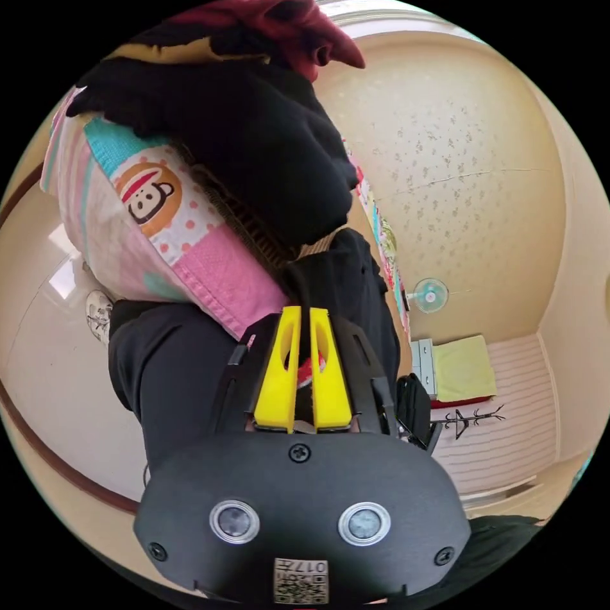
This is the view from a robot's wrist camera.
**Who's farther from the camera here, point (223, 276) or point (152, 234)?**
point (223, 276)

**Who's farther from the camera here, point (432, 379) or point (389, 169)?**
point (432, 379)

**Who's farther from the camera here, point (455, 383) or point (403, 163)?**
point (455, 383)

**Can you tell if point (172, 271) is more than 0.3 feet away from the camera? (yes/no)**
Yes.

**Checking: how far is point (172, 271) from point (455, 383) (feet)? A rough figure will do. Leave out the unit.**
11

